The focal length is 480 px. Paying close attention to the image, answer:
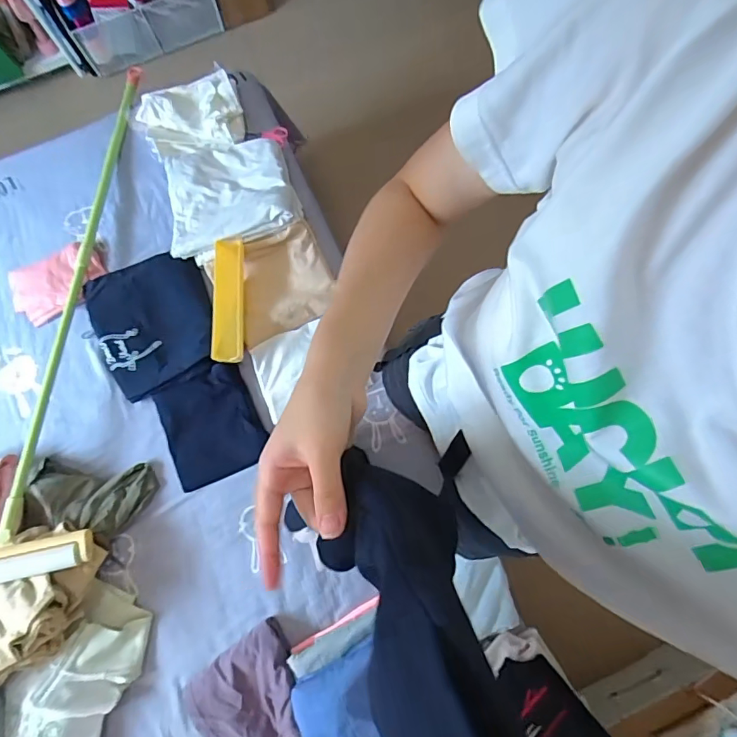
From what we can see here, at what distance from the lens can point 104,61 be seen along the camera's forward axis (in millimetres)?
1578

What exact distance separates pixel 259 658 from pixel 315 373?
76.8 centimetres

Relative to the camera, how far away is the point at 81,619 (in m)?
0.867

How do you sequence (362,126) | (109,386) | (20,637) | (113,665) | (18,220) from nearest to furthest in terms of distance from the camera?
1. (20,637)
2. (113,665)
3. (109,386)
4. (18,220)
5. (362,126)

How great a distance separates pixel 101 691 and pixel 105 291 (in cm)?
74.2

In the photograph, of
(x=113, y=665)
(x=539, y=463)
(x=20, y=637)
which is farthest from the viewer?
(x=113, y=665)

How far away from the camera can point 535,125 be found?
26.5cm

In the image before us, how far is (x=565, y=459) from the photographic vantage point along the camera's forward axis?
12.01 inches

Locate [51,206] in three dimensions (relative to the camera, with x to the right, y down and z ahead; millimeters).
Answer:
(-743, -379, 1124)

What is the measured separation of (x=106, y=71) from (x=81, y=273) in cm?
105.1

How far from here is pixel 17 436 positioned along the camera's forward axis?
97.4 centimetres

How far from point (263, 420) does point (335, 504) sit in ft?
2.319

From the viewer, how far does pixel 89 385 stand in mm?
1000

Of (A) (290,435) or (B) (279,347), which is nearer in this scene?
(A) (290,435)

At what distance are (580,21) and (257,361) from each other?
853mm

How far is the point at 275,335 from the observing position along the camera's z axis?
1.004 meters

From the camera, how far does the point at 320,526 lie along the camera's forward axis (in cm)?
29.1

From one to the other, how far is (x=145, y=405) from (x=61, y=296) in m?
0.301

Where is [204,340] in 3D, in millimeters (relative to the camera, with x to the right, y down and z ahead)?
(-347, -58, 1013)

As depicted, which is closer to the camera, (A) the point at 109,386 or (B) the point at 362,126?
(A) the point at 109,386

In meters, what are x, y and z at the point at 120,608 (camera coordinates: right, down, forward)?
(-0.465, 0.450, 0.899)

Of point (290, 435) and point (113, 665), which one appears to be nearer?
point (290, 435)

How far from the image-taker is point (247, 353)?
990mm
